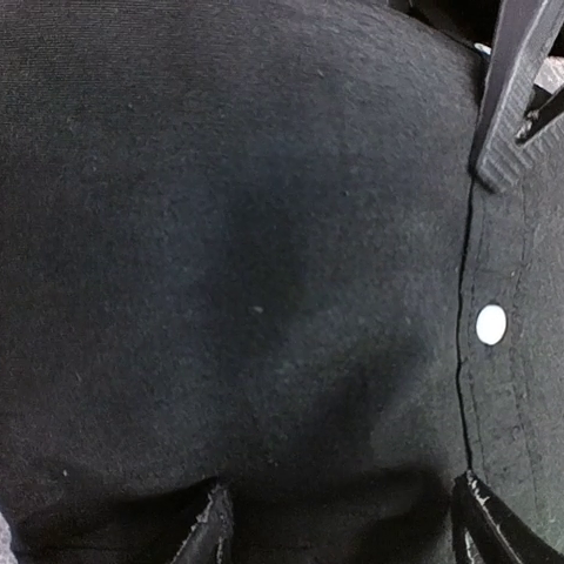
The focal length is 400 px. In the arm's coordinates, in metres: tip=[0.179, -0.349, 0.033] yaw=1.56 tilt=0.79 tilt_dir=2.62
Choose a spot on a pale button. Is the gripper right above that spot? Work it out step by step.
Pale button: at (490, 323)
Spot straight below the gripper: (333, 491)
Gap right in the picture ~ 0.055 m
Gap up in the picture ~ 0.048 m
Picture right, in the arm's axes = (cos(yaw), sin(yaw)) = (cos(1.56), sin(1.56)) = (0.011, 1.000)
Picture up, in the arm's axes = (-sin(yaw), cos(yaw)) = (-1.000, 0.011)
Move = gap right * picture right + gap up * picture up = 0.055 * (0.011, 1.000) + 0.048 * (-1.000, 0.011) = (-0.047, 0.056) m
New position = tip + move = (0.179, -0.349) + (-0.047, 0.056) = (0.132, -0.293) m
Length of the move = sqrt((-0.047)**2 + 0.056**2) = 0.073 m
Lined up (within 0.02 m)? 0.073 >= 0.02, so no
